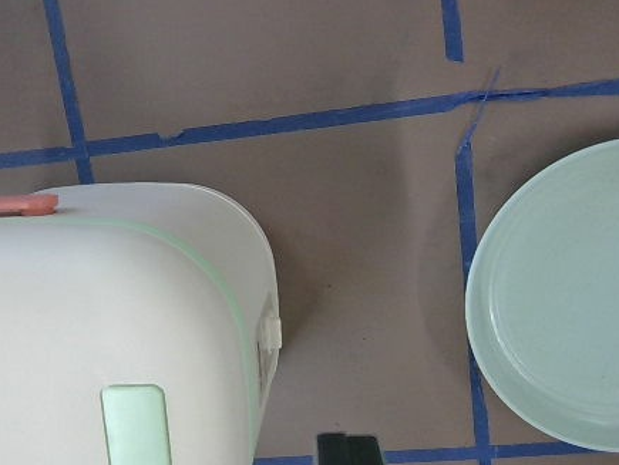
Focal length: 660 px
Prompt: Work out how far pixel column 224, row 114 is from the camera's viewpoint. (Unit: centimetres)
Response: about 41.4 cm

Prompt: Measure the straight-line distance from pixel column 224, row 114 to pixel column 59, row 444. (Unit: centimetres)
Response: about 22.3 cm

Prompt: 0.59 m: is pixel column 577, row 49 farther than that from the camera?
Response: no

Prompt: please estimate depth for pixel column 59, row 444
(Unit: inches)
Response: about 10.6 in

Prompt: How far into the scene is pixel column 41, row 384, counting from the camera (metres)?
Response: about 0.263 m

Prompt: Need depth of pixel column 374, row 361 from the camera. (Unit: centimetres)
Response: about 44.6 cm

